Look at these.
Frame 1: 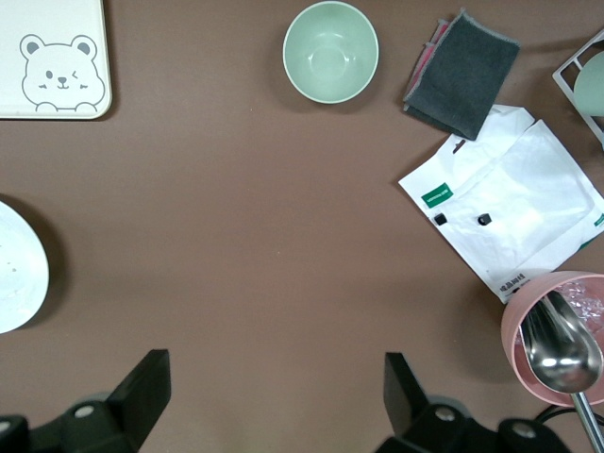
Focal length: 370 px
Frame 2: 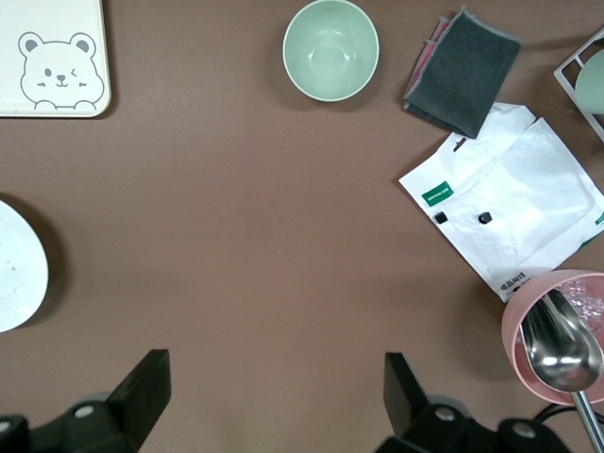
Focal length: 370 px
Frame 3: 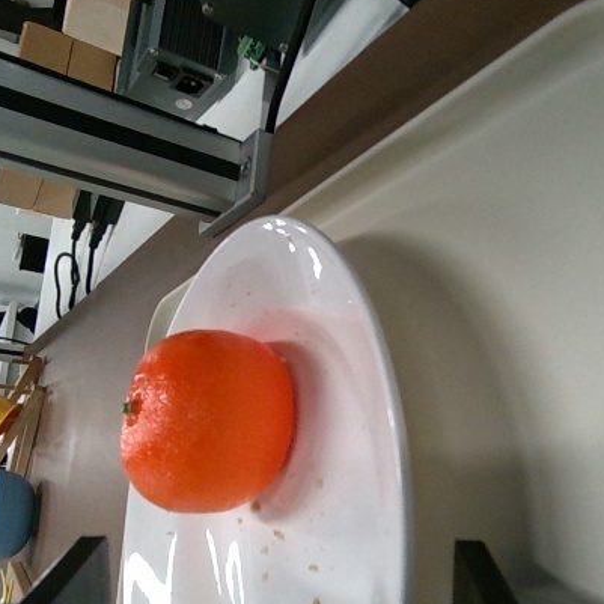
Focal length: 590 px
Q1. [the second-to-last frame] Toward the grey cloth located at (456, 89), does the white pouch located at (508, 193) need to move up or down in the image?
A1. up

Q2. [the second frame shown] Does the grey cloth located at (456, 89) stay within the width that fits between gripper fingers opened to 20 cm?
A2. yes

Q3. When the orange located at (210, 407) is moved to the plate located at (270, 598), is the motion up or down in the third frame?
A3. down

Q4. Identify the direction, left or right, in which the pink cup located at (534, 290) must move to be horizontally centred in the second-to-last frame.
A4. left

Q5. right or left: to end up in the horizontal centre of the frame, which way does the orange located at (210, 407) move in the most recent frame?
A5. right

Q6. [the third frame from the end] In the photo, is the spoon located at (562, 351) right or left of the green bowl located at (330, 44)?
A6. right

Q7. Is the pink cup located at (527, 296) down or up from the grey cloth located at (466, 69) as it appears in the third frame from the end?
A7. down

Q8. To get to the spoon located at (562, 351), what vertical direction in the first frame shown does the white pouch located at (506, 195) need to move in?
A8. down

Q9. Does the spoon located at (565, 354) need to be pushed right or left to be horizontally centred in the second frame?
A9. left

